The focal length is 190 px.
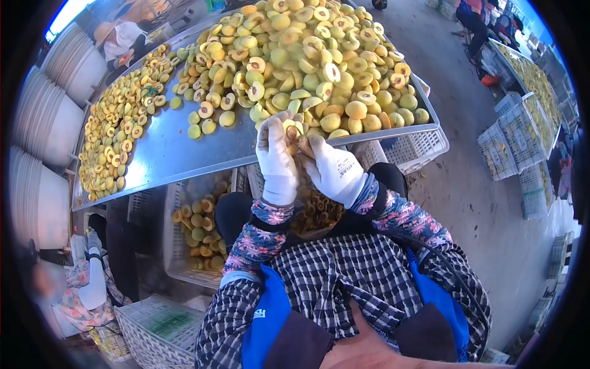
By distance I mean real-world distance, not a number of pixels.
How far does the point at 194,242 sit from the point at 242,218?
40.9cm

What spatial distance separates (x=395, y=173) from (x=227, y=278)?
1.597 ft

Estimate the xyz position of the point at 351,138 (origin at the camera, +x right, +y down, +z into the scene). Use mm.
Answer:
(139, -100, 471)

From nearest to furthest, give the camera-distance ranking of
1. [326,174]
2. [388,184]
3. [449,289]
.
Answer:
[449,289], [326,174], [388,184]

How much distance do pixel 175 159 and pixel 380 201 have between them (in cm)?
66.6

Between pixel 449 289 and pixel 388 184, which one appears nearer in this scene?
pixel 449 289

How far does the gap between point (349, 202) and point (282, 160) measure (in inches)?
5.32

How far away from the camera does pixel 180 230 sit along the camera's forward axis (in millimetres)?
723

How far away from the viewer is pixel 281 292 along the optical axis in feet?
0.74

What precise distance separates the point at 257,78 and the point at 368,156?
21.81 inches

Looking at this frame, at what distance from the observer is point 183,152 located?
0.59m

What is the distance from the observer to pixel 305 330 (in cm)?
15.2

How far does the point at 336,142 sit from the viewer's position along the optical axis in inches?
18.43

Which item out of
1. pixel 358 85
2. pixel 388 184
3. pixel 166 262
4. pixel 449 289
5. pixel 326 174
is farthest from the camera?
pixel 166 262

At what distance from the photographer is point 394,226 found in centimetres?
30.7

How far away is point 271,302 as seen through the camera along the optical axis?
0.713ft

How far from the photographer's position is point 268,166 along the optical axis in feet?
0.95

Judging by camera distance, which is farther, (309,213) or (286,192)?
(309,213)

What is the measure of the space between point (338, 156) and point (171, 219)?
76.4 centimetres

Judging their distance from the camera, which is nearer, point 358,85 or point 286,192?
point 286,192

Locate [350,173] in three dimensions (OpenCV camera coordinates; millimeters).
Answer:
(88, -7, 306)

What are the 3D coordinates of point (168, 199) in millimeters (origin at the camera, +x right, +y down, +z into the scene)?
(-566, 97, 683)

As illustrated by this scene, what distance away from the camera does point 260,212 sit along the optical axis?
1.011ft
